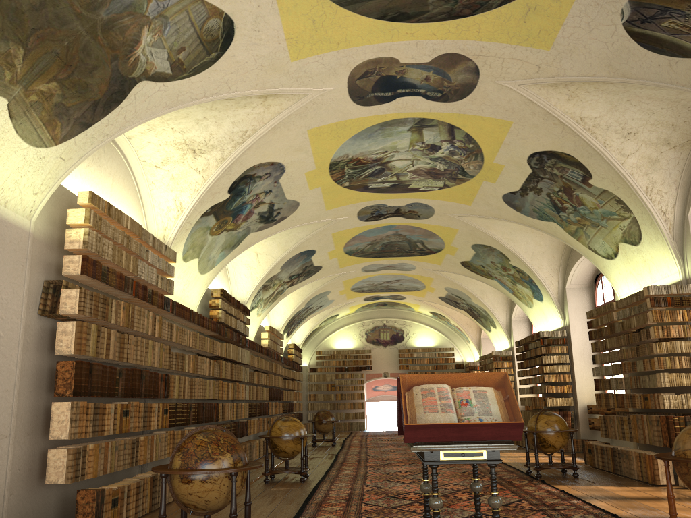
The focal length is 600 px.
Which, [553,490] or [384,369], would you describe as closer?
[553,490]

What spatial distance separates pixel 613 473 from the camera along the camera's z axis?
13.4 meters

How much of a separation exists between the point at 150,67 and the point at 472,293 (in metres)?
21.1

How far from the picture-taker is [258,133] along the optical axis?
1174cm

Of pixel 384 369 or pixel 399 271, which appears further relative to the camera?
pixel 384 369

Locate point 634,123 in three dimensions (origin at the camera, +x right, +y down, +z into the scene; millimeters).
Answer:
(5475, -2801, 11329)

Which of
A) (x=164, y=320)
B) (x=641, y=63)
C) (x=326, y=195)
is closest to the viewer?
(x=641, y=63)

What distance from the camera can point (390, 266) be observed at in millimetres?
26284

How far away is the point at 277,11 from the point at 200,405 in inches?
357

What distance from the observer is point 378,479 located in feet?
42.7

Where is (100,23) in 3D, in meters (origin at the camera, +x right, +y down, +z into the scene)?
(-2.96, -2.98, 7.22)

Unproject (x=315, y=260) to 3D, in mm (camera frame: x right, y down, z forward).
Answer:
(-1123, -410, 22374)

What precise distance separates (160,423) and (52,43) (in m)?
7.05

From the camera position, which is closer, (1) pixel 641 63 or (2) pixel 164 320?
(1) pixel 641 63

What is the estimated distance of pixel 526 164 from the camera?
13.8m

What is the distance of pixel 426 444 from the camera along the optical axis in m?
6.38

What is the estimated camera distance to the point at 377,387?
3817 cm

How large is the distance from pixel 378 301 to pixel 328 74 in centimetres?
2561

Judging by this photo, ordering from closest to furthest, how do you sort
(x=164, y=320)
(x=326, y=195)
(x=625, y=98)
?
1. (x=625, y=98)
2. (x=164, y=320)
3. (x=326, y=195)

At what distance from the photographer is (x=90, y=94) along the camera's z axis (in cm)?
799

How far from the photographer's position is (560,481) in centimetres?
1216

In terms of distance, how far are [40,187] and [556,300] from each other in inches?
650

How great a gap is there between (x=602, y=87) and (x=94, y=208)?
8702 millimetres
